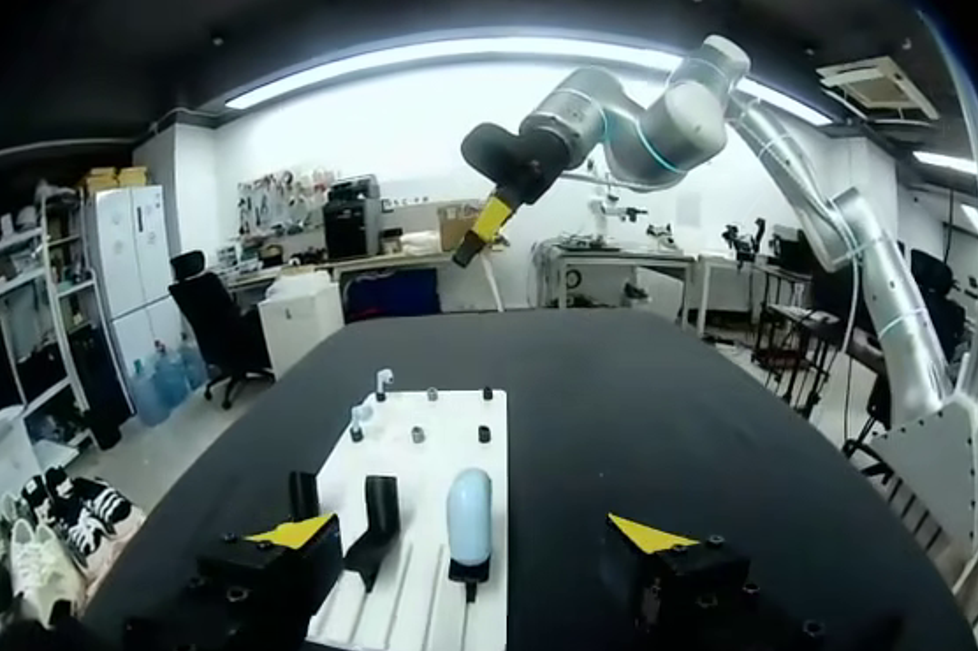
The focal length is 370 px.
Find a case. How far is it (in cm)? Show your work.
Pixel: (468, 518)
Opposite edges: (447, 524), (491, 524)
Apparent size = 491 - 447 = 44 px
Physical size ≈ 2.2 cm
Depth = focal length · physical size / apparent size = 370 · 2.2 / 44 = 18.5 cm
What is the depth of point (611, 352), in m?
0.53
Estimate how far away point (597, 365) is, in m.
0.49
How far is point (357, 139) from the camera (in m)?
2.62
